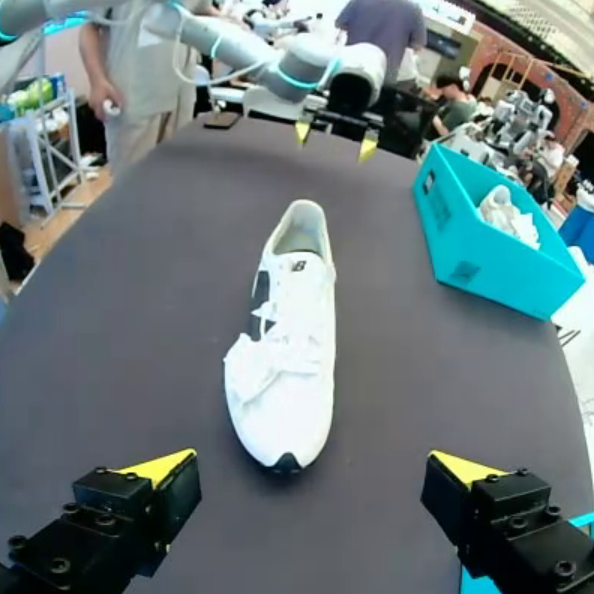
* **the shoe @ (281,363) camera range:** 27.1cm.
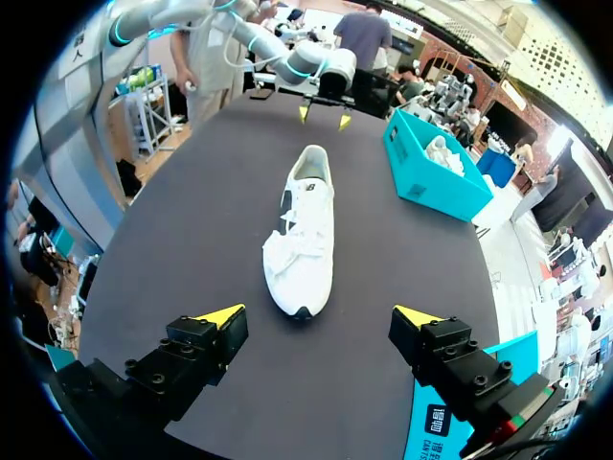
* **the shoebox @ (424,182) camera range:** 45.5cm.
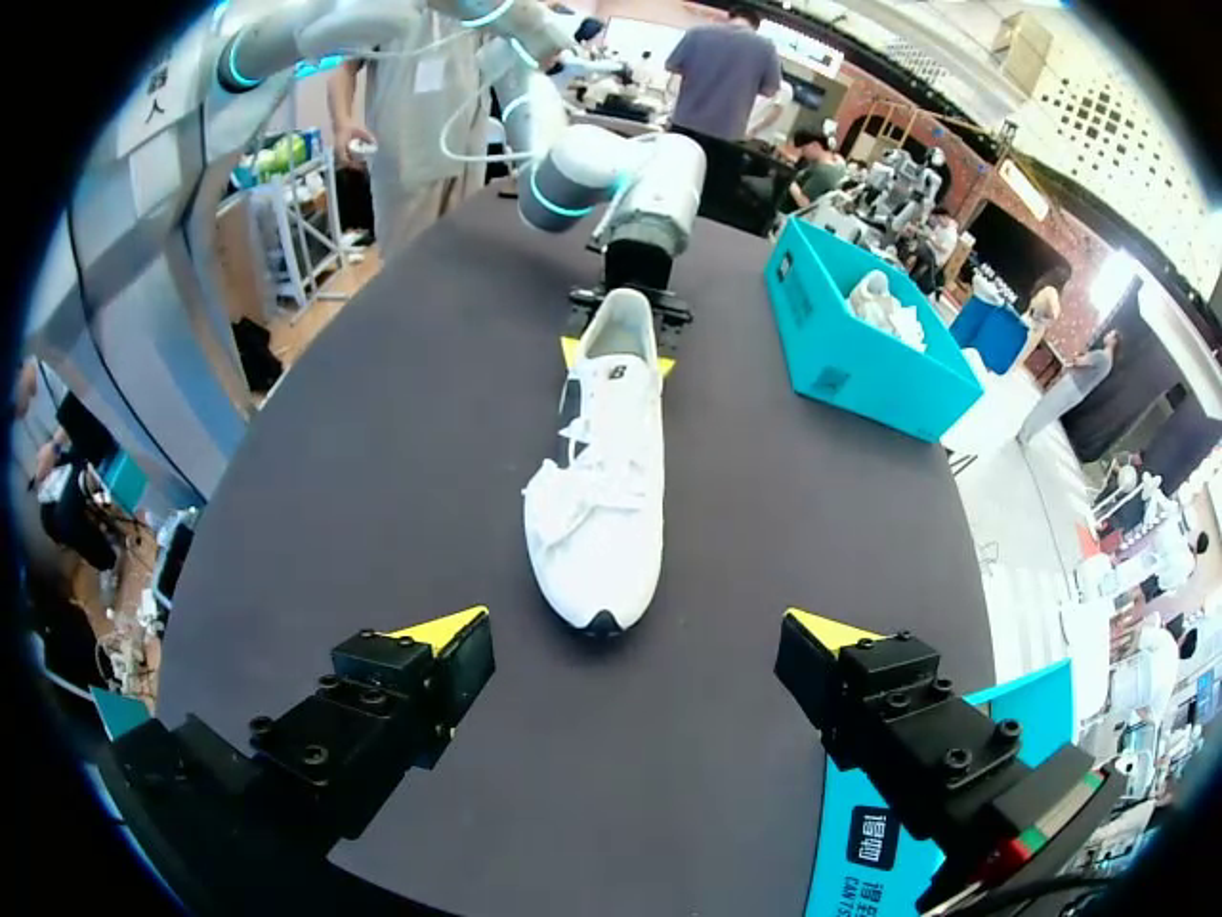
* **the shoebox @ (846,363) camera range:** 45.5cm.
